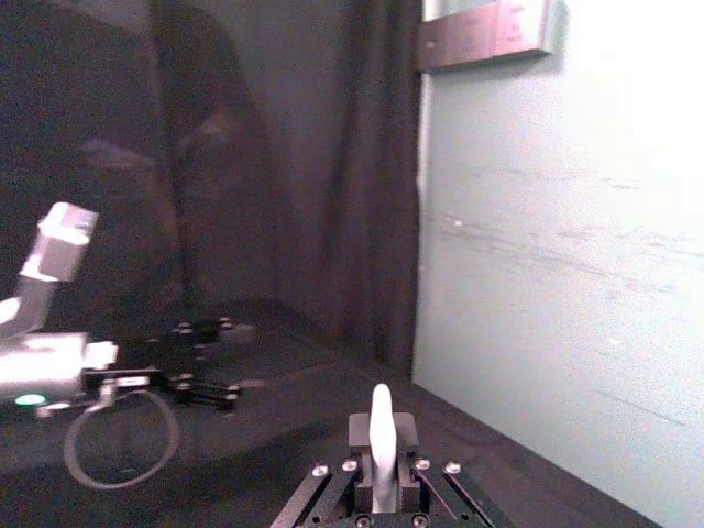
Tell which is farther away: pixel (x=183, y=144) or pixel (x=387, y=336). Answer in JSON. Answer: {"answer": "pixel (x=387, y=336)"}
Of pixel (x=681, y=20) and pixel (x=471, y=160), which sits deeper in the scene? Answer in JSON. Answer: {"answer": "pixel (x=471, y=160)"}
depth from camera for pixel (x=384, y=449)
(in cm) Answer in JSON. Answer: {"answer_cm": 14.0}
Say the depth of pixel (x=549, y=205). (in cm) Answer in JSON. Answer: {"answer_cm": 71.8}
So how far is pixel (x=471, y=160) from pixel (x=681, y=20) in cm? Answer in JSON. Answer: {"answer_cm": 35.5}
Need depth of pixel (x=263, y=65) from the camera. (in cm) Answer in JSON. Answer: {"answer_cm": 78.4}
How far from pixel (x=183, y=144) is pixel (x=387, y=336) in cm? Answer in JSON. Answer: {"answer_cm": 57.1}
